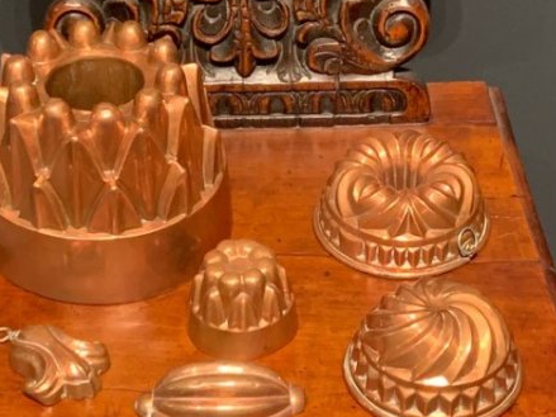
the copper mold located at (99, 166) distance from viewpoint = 108.0 cm
